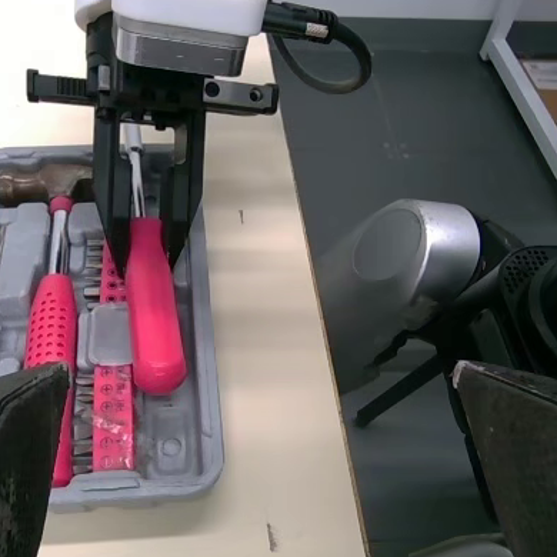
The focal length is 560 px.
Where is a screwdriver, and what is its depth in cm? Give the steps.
Position in the image: (53, 313)
Edge pixels: (26, 347), (74, 347)
Span in pixels = 74 - 26 = 48 px
Actual span ~ 2.0 cm
Distance = focal length * actual span / span in pixels = 560 * 2.0 / 48 = 23.3 cm
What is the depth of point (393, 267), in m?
0.385
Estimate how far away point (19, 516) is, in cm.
7.5
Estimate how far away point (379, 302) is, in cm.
39.7
